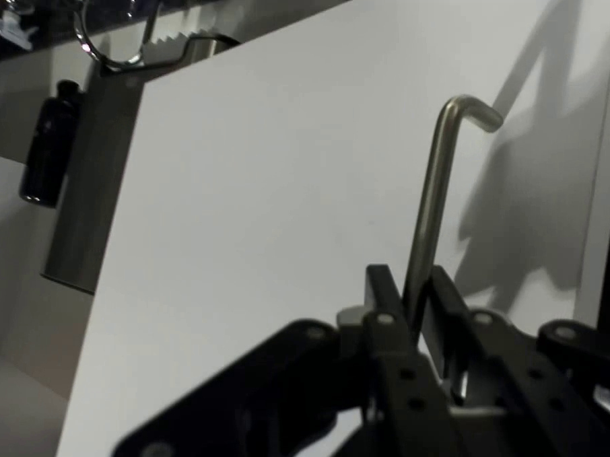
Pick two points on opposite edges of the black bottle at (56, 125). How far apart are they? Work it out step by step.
Real size: about 31.0 cm
Opposite edges: (36, 203), (68, 80)
Apparent size = sqrt((68 - 36)^2 + (203 - 80)^2) = 127 px
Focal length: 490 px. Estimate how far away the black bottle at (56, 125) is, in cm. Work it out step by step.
Distance from the camera = focal length * real size / apparent size = 490 * 31.0 / 127 = 119.6 cm
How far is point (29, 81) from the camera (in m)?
1.548
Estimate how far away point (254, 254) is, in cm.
32.1
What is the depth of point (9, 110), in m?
1.592
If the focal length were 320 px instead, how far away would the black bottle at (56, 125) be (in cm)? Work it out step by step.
Distance from the camera = focal length * real size / apparent size = 320 * 31.0 / 127 = 78.1 cm
